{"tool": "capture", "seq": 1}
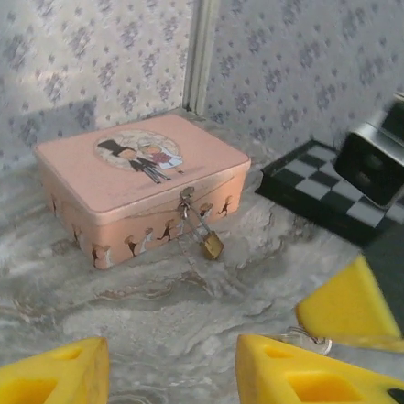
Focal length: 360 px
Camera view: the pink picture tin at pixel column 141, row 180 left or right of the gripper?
Left.
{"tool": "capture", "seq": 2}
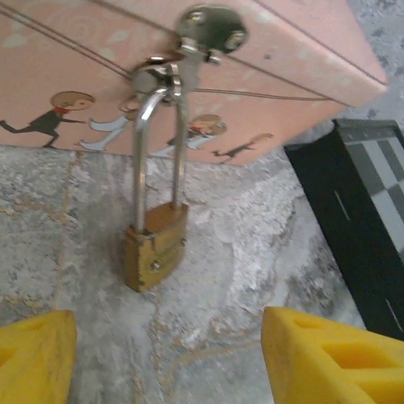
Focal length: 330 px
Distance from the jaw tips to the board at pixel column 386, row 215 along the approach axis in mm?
133mm.
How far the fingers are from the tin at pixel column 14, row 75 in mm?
80mm.
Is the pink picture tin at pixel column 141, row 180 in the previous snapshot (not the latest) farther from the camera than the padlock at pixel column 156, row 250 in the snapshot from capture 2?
Yes.
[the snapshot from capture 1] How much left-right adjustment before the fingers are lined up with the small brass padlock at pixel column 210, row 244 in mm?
51mm right.
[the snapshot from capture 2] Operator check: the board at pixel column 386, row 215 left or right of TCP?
Right.
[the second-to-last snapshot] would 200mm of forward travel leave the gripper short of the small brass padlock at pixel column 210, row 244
Yes.
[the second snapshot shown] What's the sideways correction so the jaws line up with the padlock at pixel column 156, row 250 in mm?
4mm left.
